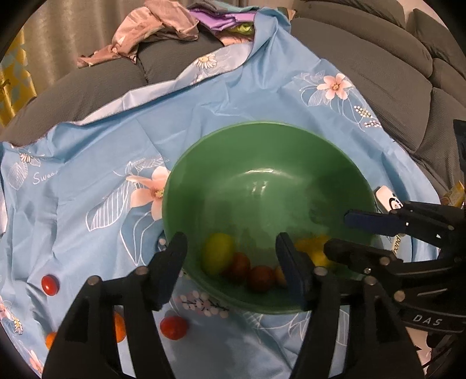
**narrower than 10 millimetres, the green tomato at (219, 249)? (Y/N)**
N

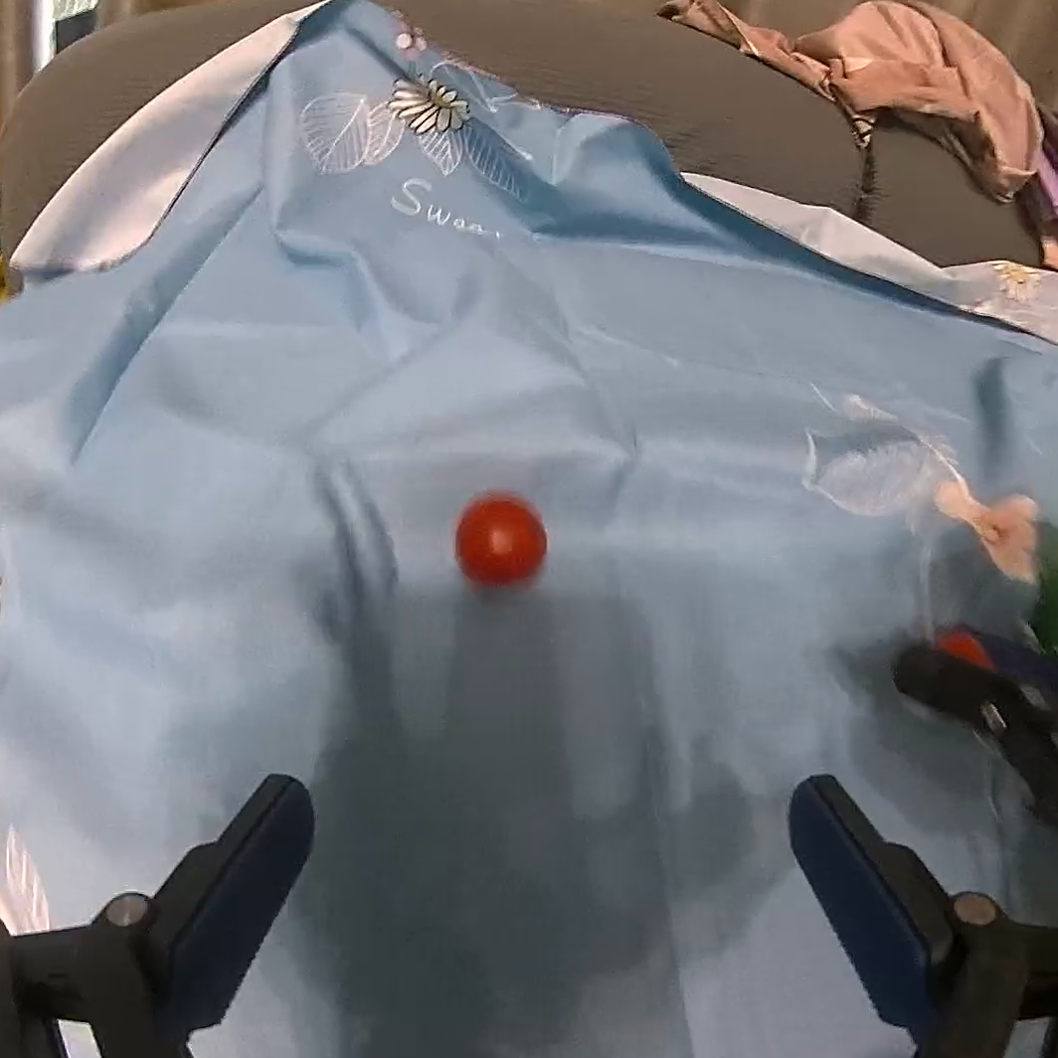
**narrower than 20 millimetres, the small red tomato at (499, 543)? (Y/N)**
N

